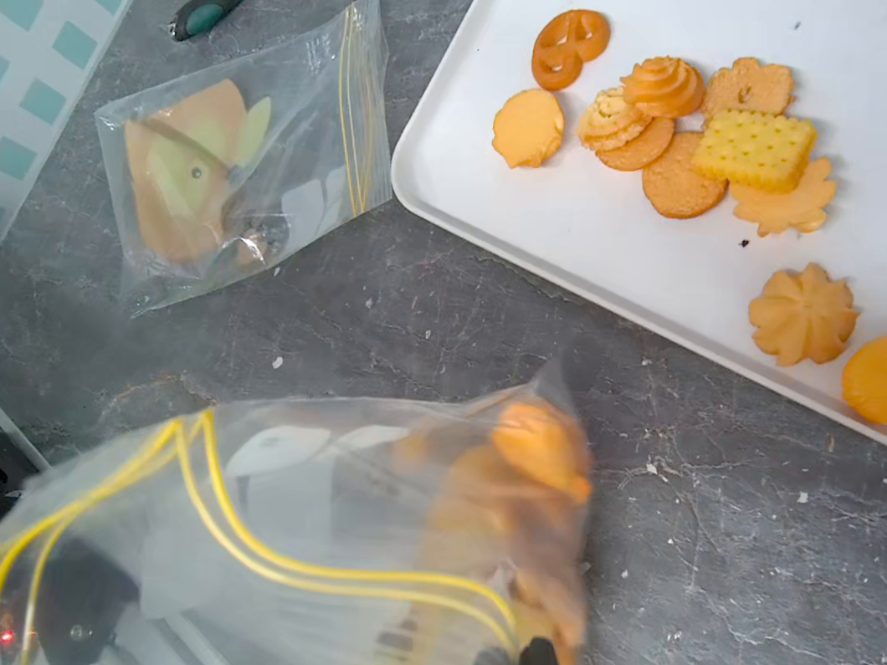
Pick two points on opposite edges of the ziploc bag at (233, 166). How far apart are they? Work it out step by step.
Real size ≈ 19.9 cm
Edges: (116, 217), (383, 101)
Size in the image = √((383 − 116)² + (217 − 101)²) = 291 px
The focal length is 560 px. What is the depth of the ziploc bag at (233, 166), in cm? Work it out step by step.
Distance = focal length × real size / size in the image = 560 × 19.9 / 291 = 38.3 cm
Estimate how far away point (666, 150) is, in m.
0.289
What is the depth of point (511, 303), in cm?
31.4
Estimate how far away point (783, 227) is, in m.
0.254
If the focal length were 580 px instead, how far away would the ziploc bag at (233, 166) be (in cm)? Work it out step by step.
Distance = focal length × real size / size in the image = 580 × 19.9 / 291 = 39.7 cm
